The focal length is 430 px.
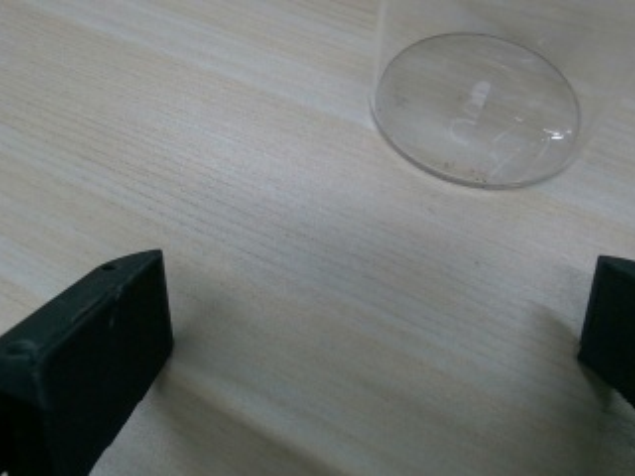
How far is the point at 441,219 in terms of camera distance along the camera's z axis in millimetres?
111

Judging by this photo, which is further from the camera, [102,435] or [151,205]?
[151,205]

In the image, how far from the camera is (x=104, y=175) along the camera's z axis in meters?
0.12

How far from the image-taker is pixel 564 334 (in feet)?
0.32

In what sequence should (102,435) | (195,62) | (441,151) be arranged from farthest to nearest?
(195,62) > (441,151) > (102,435)

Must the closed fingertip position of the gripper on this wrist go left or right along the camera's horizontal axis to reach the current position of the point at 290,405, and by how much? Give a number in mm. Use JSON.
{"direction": "left", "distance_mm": 20}

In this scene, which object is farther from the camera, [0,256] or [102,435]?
[0,256]

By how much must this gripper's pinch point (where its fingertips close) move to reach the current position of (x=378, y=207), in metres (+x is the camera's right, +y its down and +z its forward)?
(0.002, -0.015, 0.002)

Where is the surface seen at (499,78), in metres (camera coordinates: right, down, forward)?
(0.040, -0.035, 0.093)

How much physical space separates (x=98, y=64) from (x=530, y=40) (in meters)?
0.13

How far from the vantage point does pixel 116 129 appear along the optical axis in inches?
5.05

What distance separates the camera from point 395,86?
0.356 ft

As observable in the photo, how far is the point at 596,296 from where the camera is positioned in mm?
78

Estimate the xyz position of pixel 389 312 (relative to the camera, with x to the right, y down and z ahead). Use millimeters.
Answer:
(17, 17, 100)

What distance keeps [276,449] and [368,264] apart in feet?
0.15

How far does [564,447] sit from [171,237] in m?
0.10

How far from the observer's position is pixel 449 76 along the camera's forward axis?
0.320 feet

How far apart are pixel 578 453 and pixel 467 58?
0.09 m

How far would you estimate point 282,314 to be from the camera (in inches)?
3.99

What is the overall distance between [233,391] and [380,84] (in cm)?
8.5

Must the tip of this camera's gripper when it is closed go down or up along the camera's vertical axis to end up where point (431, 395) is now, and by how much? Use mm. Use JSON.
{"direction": "down", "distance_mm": 28}

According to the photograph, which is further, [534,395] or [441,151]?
[441,151]

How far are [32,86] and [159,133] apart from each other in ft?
0.16

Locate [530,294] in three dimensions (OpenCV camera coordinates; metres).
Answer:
(0.051, 0.014, 0.101)

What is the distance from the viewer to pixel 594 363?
9.0cm

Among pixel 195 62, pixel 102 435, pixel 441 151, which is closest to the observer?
pixel 102 435

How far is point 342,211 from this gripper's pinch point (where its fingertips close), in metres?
0.01
